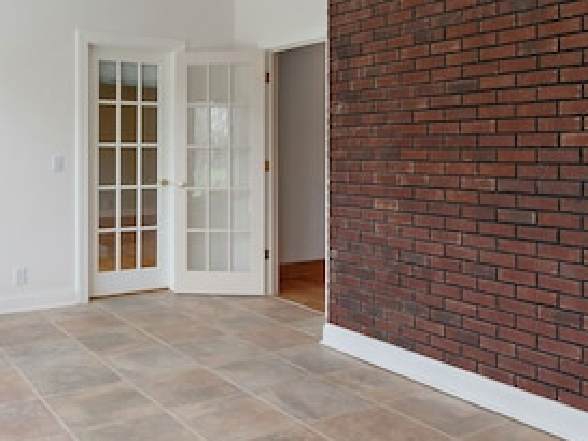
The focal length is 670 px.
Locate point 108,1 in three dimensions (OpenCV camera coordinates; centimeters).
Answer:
(-140, -165, 489)

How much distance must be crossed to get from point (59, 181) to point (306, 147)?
2.81 metres

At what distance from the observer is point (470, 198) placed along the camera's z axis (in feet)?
10.4

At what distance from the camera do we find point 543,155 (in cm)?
288

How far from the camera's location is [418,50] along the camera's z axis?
339 centimetres

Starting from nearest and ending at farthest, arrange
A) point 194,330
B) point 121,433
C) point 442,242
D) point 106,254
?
point 121,433, point 442,242, point 194,330, point 106,254

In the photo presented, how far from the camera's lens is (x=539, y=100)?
288 centimetres

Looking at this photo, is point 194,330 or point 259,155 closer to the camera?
point 194,330

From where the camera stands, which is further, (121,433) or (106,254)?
(106,254)

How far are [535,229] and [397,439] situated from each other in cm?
104

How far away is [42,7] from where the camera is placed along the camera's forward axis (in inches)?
181

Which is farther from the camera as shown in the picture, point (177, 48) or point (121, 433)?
point (177, 48)

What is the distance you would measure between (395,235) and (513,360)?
2.83 feet

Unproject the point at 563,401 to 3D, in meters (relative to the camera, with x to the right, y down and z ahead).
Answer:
(1.08, 0.73, 2.87)

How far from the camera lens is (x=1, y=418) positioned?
284 centimetres

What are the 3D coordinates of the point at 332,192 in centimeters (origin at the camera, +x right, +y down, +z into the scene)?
(21, -17, 397)

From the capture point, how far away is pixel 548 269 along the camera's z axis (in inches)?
114

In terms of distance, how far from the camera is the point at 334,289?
3.98 metres

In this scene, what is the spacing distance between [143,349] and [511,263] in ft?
6.81

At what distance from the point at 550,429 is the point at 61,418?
6.69 feet

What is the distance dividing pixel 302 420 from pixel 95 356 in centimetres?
140

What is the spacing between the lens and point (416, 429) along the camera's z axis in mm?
2891

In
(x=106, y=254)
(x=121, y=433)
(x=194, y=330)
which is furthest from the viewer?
(x=106, y=254)
